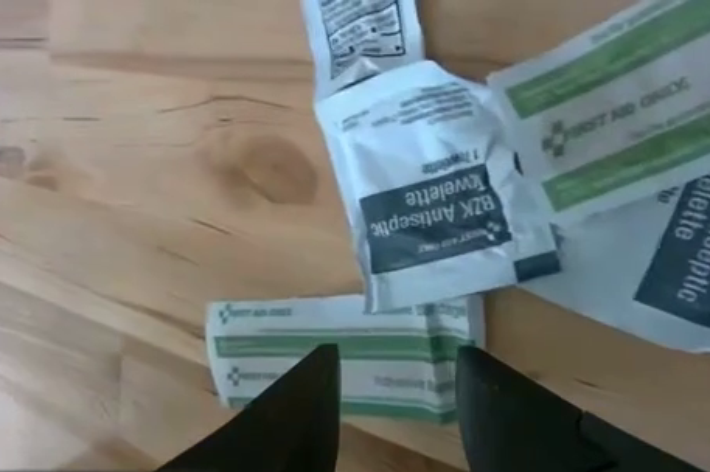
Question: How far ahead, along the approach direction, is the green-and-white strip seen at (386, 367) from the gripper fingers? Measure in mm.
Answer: 23 mm

